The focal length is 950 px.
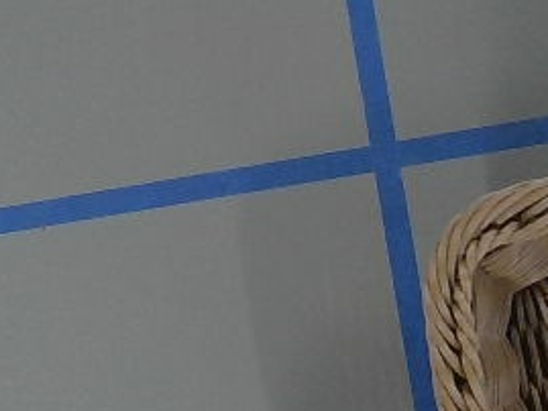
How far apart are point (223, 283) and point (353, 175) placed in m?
0.064

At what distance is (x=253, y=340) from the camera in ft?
1.173

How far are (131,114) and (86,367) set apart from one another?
0.322 feet

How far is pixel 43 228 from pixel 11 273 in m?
0.021

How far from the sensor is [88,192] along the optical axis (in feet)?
1.184

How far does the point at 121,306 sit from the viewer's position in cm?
35.9

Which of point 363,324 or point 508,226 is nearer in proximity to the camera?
point 508,226

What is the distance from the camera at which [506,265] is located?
31.1cm

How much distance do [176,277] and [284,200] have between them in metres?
0.051

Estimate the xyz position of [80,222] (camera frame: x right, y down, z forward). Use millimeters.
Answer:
(-74, 7, 360)

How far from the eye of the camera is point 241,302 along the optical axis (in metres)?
0.358

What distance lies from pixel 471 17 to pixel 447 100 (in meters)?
0.033

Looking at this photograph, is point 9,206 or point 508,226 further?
point 9,206

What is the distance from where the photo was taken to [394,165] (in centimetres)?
36.0

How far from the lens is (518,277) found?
326mm

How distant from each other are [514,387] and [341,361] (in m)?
0.063

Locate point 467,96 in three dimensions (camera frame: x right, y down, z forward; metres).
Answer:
(0.073, -0.041, 0.361)

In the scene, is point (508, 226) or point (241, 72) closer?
point (508, 226)

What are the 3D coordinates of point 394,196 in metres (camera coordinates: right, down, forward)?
(0.045, -0.003, 0.360)

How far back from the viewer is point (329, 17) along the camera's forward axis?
1.191 feet

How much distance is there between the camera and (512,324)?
1.128 feet
